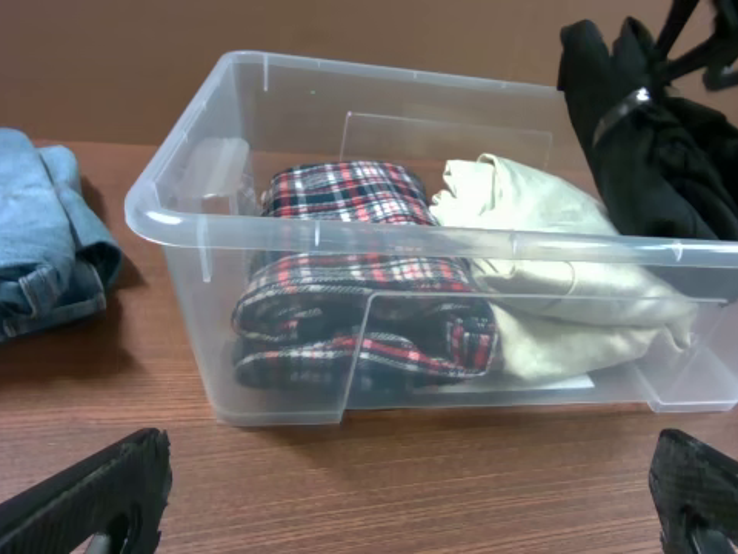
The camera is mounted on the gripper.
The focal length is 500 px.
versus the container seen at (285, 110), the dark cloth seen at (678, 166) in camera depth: closer
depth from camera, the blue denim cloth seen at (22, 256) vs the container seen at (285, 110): closer
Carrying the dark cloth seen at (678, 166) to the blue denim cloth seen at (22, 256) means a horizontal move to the left in the frame.
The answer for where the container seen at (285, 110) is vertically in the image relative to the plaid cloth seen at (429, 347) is up.
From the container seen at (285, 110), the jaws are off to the right as seen in the photo.
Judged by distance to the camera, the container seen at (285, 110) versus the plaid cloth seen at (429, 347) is farther.
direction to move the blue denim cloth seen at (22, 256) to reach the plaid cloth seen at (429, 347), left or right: right
